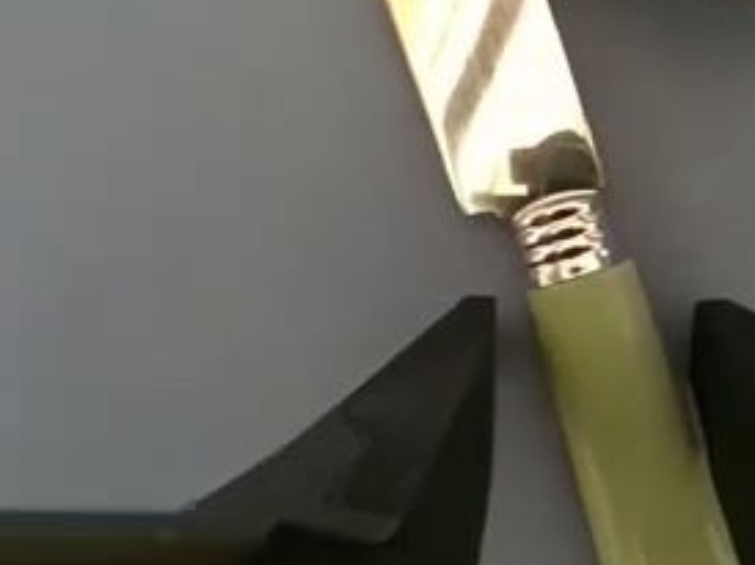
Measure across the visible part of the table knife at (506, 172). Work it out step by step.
Real span ≈ 1.6 cm
Endpoints: (455, 191), (595, 141)
Span in the image = √((595 - 455)² + (191 - 141)²) = 149 px
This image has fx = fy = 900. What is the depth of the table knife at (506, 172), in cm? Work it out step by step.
Depth = focal length · real span / span in the image = 900 · 1.6 / 149 = 9.7 cm
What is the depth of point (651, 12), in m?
0.098
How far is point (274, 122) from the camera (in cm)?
9.9
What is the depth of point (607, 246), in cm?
9.6
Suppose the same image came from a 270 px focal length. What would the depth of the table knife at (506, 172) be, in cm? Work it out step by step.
Depth = focal length · real span / span in the image = 270 · 1.6 / 149 = 2.9 cm
